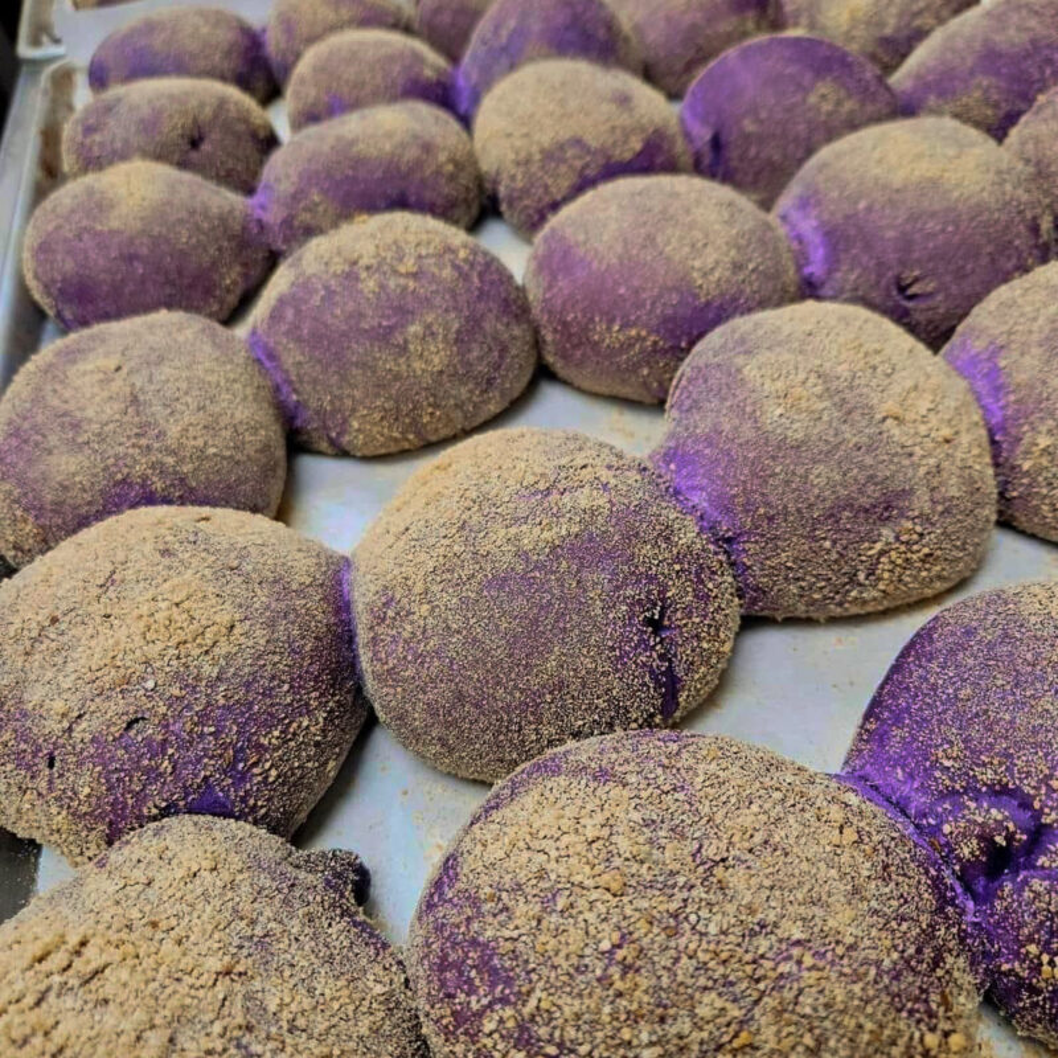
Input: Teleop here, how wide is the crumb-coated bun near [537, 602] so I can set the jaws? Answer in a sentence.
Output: It's about 3.6 inches across.
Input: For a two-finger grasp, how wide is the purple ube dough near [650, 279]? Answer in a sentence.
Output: My estimate is 3.1 inches.
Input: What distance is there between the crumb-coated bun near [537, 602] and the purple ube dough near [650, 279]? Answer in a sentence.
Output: My estimate is 4.9 inches.
